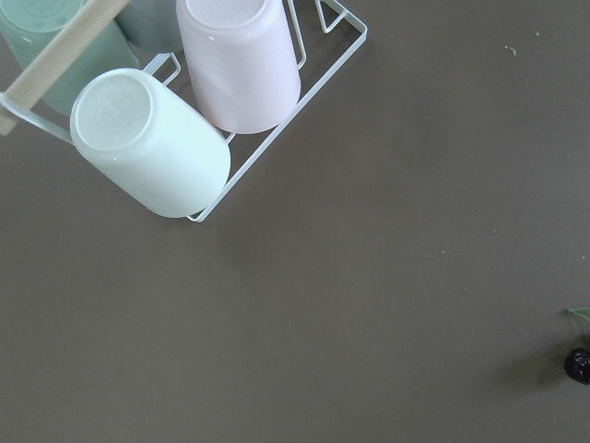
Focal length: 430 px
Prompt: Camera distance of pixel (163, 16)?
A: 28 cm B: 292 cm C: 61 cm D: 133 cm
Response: A

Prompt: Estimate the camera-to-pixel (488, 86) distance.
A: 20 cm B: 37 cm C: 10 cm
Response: B

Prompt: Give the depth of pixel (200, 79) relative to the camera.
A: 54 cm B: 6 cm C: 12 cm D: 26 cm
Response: D

